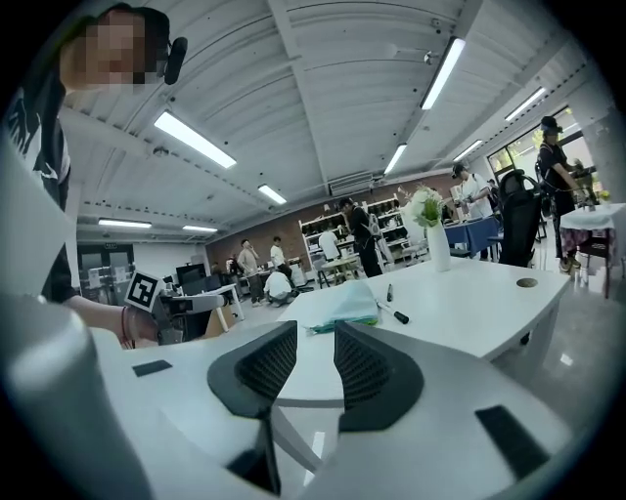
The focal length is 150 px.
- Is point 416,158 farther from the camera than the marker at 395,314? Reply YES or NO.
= YES
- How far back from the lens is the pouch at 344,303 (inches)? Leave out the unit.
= 15.1
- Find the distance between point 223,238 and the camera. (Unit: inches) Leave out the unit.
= 188.9
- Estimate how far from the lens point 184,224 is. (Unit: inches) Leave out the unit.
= 139.1
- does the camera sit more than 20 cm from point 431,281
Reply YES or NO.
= YES
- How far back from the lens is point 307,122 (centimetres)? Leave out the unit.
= 188.5
